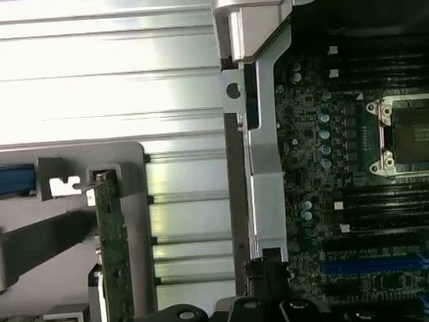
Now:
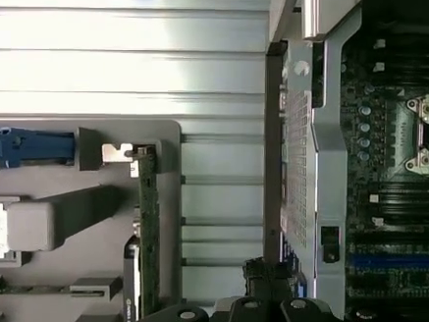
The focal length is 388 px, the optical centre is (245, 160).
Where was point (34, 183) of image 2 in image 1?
[4, 214]
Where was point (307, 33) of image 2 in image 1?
[236, 56]
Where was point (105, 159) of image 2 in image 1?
[53, 193]
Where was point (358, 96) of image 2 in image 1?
[317, 104]
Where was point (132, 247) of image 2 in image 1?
[96, 275]
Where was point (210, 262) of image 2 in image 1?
[184, 279]
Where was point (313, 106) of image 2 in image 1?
[250, 128]
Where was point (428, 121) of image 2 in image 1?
[388, 123]
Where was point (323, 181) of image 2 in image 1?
[260, 203]
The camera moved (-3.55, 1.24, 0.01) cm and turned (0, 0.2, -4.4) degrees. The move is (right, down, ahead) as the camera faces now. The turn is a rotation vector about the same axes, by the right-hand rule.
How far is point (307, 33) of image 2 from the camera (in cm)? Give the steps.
Match in image 1: (236, 56)
Lens distortion: small
Without the rotation = (236, 56) rotated by (0, -0.2, 4.4) degrees = (243, 56)
Disparity in x = 243 - 307 = -64 px
Pixels from centre = 243 - 245 = -2 px
Depth = (focal length × move right - pixels from centre × move ahead) / disparity = (388 × (-3.55) - (-2) × 0.01) / (-64) = (-1377.4 - (-0.02)) / (-64) = -1377.38 / (-64) = 21.5 cm
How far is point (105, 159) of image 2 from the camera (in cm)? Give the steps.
Match in image 1: (53, 193)
Lens distortion: small
Without the rotation = (53, 193) rotated by (0, -0.2, 4.4) degrees = (49, 178)
Disparity in x = 49 - 105 = -56 px
Pixels from centre = 49 - 245 = -196 px
Depth = (focal length × move right - pixels from centre × move ahead) / disparity = (388 × (-3.55) - (-196) × 0.01) / (-56) = (-1377.4 - (-1.96)) / (-56) = -1375.44 / (-56) = 24.6 cm
